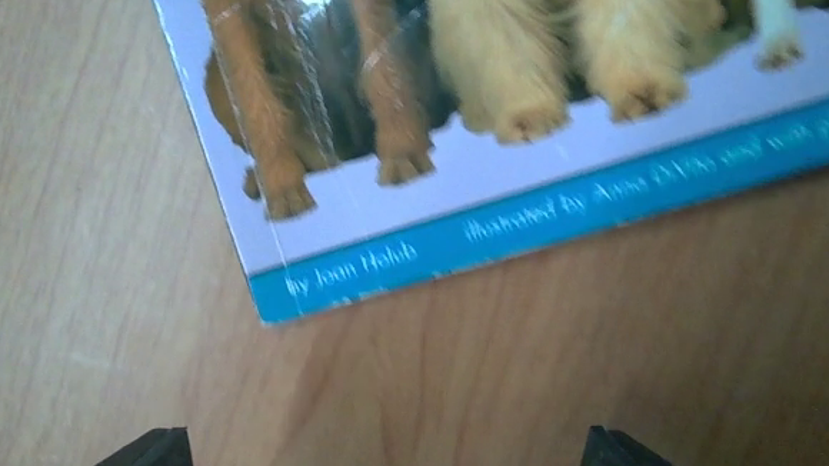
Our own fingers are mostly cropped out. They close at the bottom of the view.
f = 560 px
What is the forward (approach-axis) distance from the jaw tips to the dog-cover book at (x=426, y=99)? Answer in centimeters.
About 4.5 cm.
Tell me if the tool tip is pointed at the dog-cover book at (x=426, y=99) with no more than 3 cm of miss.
Nope
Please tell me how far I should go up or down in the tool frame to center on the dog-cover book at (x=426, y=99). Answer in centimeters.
Up 5.2 cm.
